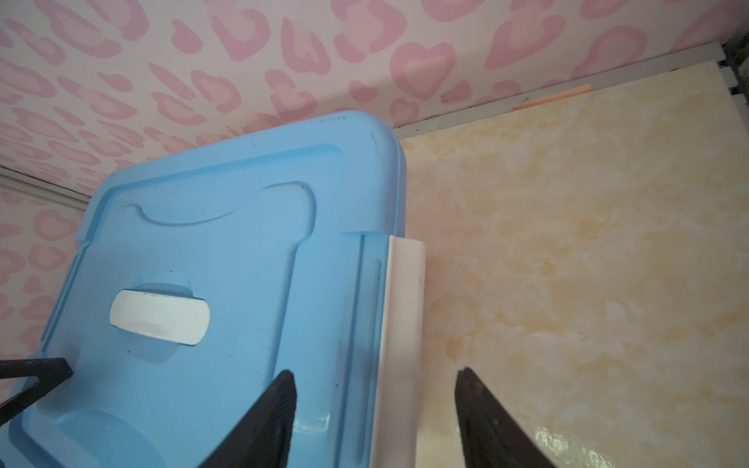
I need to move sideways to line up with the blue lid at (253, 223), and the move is 0.07 meters to the left.
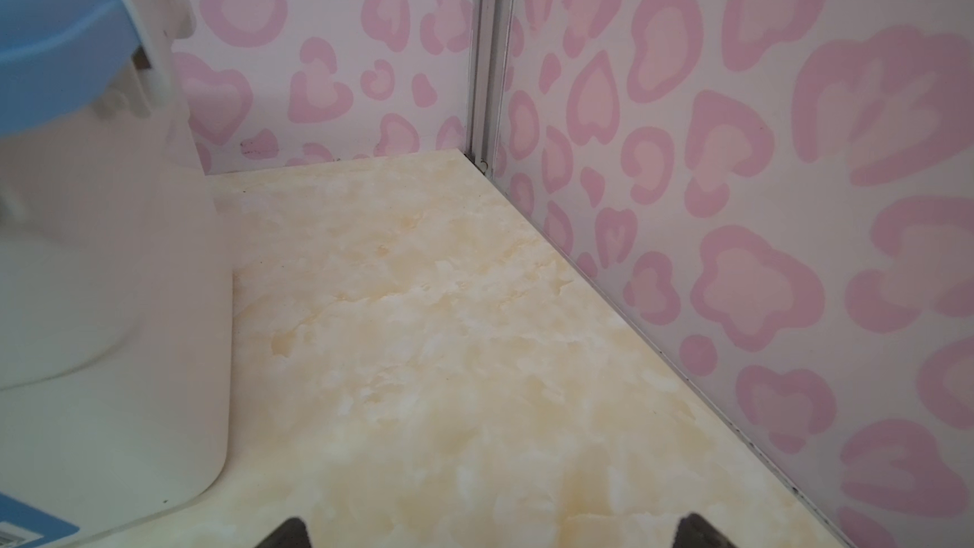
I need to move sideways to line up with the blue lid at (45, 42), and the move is 0.08 meters to the left.
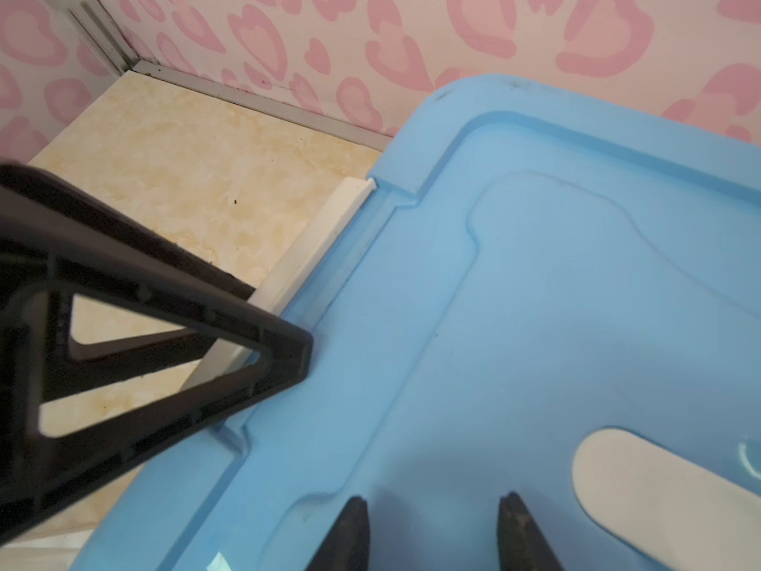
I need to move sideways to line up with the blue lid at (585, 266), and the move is 0.05 meters to the right.
